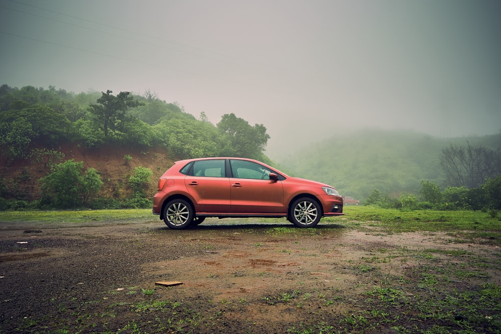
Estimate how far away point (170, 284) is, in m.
3.453
